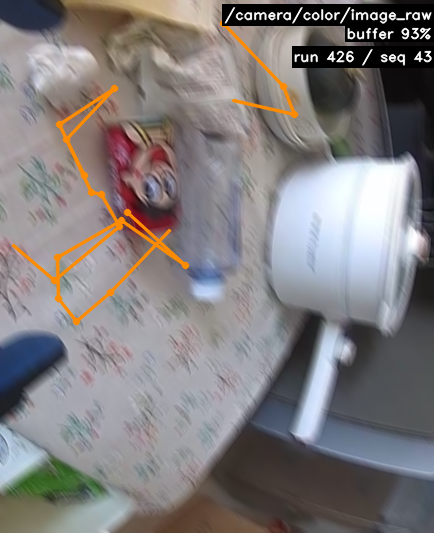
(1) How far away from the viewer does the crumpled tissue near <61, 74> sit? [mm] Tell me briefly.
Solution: It's roughly 188 millimetres from the lens.
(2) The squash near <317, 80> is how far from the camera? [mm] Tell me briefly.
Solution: Estimated at 373 millimetres.
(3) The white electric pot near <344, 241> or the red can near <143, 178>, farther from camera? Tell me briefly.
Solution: The white electric pot, I'd say.
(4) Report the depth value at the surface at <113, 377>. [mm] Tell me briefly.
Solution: Around 314 millimetres.
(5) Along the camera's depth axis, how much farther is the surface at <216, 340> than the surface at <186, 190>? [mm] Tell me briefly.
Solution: Depth difference is 128 millimetres.
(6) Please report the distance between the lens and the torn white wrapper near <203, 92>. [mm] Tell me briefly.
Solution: I'd say 250 millimetres.
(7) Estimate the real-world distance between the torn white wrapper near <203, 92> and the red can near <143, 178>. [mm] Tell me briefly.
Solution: Somewhere around 81 millimetres.
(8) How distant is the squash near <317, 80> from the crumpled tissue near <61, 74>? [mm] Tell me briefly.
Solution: Roughly 304 millimetres.
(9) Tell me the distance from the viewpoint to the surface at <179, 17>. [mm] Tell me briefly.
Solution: Somewhere near 226 millimetres.
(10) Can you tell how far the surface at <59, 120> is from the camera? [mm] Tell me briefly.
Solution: Maybe 228 millimetres.
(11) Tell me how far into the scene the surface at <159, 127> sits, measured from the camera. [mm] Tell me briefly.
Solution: Close to 242 millimetres.
